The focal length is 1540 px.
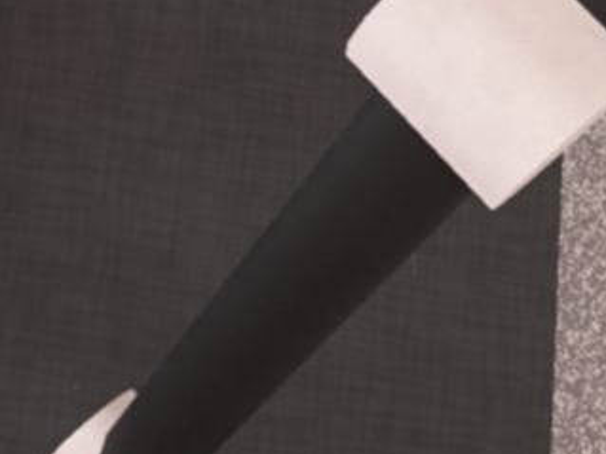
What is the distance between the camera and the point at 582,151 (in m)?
2.06

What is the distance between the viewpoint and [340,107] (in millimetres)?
1112

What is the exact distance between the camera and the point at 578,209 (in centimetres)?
203.3

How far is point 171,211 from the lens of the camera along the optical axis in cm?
106.0

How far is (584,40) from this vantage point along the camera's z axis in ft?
1.58

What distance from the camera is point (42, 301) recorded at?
3.351 feet

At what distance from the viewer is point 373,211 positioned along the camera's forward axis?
55.3 cm
